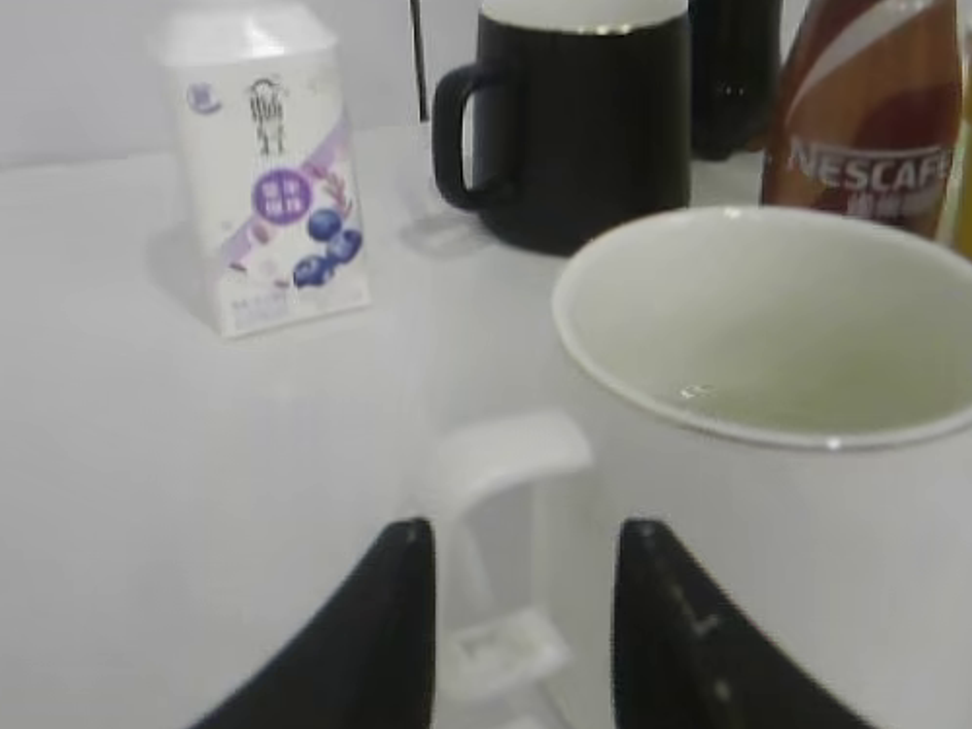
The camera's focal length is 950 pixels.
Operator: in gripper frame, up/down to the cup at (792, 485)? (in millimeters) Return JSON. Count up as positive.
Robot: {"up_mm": 5}
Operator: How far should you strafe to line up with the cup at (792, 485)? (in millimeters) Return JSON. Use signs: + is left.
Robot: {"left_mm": -40}
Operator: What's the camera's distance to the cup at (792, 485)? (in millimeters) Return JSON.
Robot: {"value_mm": 140}
